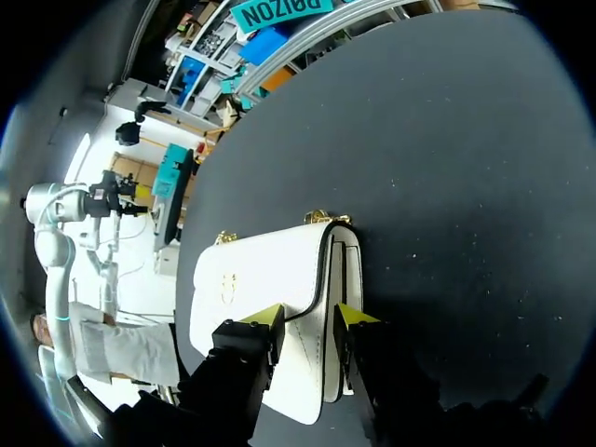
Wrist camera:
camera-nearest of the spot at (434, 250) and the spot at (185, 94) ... spot at (434, 250)
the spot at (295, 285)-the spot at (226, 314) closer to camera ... spot at (295, 285)
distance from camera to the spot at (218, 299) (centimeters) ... 15.8
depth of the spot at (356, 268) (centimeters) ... 13.6
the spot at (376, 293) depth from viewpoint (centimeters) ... 12.7
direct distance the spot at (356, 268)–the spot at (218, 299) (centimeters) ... 12.3
